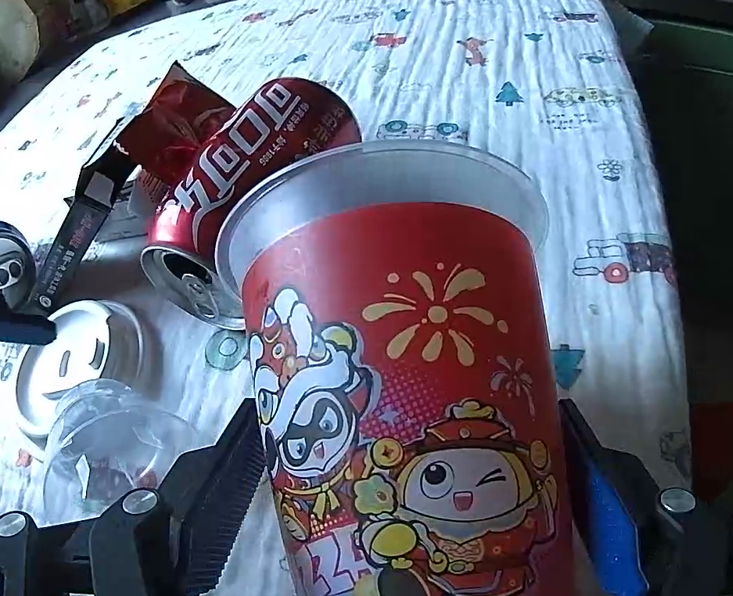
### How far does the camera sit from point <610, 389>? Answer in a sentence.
The distance from the camera to point <610, 389> comes out to 0.16 m.

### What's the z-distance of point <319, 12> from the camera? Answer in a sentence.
Measured from the camera, point <319, 12> is 0.44 m away.

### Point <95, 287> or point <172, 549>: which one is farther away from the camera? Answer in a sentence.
Between point <95, 287> and point <172, 549>, the greater distance from the camera belongs to point <95, 287>.

